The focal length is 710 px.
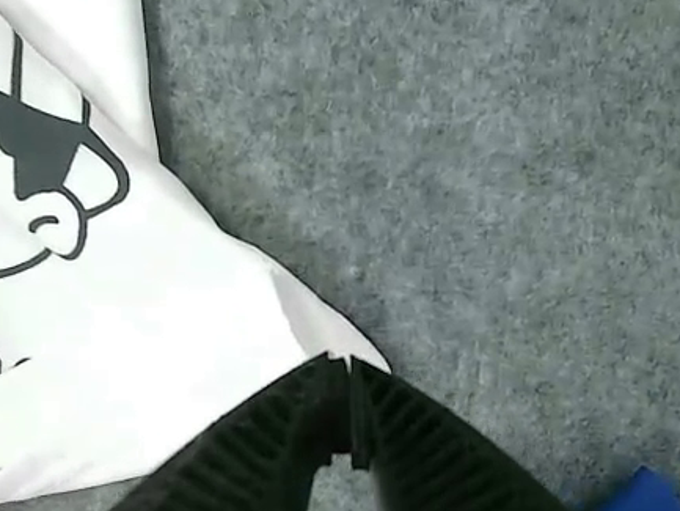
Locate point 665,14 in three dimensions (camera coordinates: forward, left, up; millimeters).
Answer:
(230, -106, 78)

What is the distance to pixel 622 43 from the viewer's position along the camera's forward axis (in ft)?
0.760

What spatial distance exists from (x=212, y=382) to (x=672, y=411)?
166mm

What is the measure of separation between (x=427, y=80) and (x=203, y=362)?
12.2 cm

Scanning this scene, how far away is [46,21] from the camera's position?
23.6 centimetres

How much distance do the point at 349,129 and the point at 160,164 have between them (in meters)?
0.062

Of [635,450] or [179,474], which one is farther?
[635,450]

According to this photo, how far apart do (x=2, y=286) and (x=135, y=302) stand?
0.044m

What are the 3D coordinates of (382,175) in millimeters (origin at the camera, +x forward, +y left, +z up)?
(241, -14, 27)

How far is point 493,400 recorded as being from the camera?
0.252m

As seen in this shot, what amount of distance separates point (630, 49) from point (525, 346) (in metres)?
0.106

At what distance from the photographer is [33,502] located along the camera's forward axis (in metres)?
0.264

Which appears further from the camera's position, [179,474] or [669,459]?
[669,459]

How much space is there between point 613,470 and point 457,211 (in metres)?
0.113

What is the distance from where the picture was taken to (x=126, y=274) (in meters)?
0.246

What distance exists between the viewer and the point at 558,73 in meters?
0.233

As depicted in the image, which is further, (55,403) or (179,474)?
(55,403)

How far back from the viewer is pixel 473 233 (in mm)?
243

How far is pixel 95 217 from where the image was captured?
0.241 metres

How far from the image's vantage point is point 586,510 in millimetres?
260

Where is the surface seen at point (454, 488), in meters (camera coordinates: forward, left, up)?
(0.097, -0.016, -0.032)
